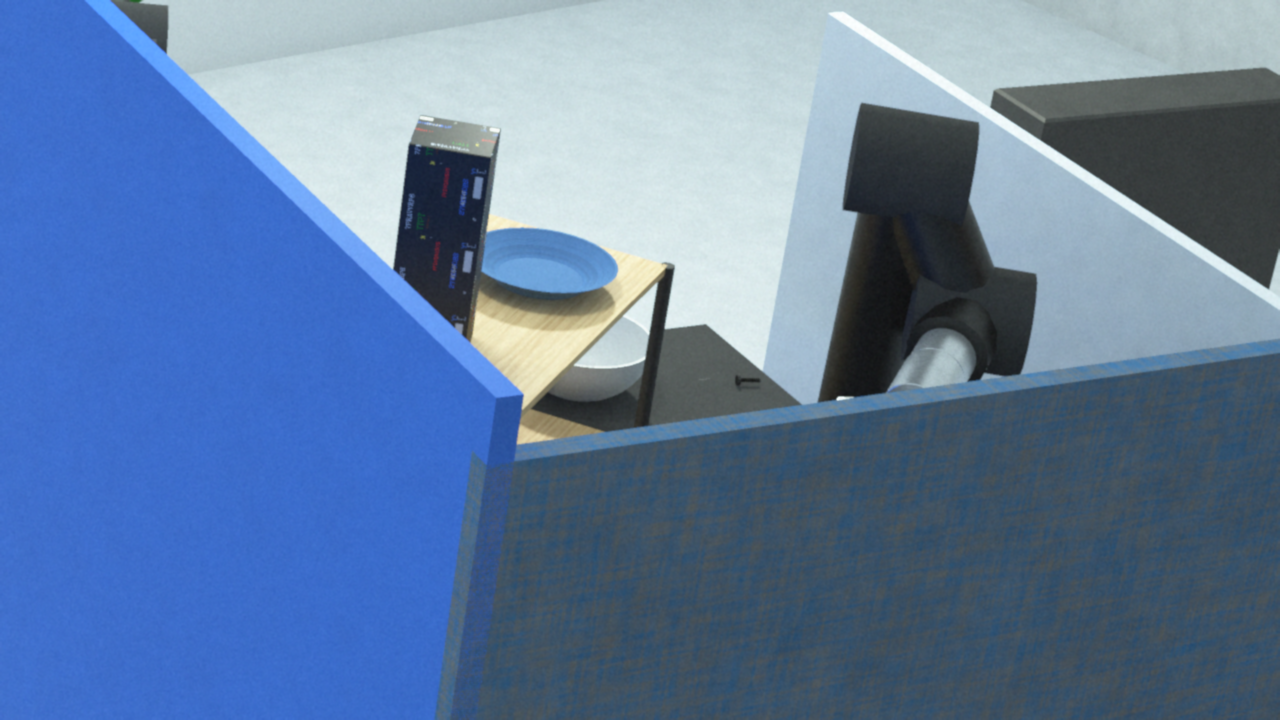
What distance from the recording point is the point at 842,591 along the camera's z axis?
7.190 feet

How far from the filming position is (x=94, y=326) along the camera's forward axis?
2530 millimetres

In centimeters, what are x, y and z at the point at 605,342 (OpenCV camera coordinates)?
(-3.7, -1.9, 337.9)

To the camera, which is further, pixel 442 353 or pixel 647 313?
pixel 647 313

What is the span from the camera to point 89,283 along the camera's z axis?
252.9 cm

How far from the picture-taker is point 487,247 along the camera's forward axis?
3.075 m

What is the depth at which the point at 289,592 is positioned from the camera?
7.399 feet

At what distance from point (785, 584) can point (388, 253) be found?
3.241m

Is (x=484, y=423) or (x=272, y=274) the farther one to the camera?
(x=272, y=274)

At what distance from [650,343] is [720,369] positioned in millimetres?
273

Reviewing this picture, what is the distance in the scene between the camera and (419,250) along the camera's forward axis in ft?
9.221

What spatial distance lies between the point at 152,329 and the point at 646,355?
84.7cm

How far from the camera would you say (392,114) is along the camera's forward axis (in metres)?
5.911

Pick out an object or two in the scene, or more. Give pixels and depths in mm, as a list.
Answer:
- box [447,215]: 2794 mm

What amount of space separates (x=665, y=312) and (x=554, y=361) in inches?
10.99

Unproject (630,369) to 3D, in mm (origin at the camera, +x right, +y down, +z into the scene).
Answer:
(-10, 10, 3267)

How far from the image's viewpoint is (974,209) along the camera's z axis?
3246 millimetres

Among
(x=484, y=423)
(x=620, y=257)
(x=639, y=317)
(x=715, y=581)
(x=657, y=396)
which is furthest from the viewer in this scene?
(x=639, y=317)
